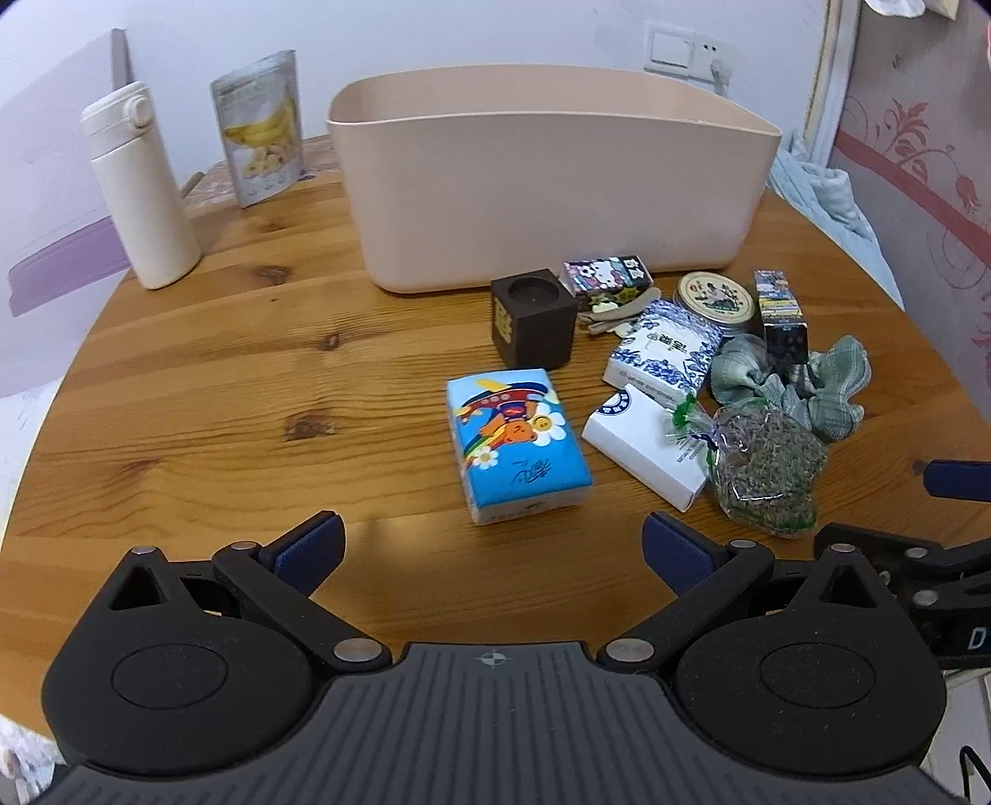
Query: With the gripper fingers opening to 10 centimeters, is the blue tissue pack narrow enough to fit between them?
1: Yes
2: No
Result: 1
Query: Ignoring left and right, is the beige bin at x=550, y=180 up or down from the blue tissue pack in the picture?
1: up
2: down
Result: 1
